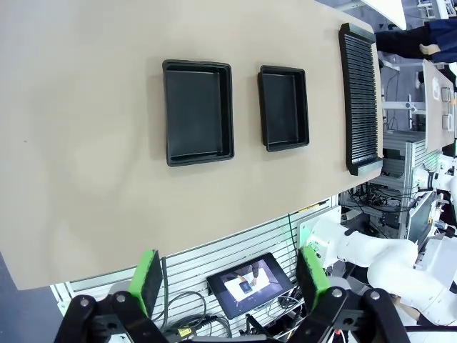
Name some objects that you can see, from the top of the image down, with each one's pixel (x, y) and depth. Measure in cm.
- black slotted rack: [355, 43], 68.3 cm
- black rectangular tray: [282, 90], 58.7 cm
- black rectangular tray: [198, 95], 48.4 cm
- black tablet: [240, 289], 72.1 cm

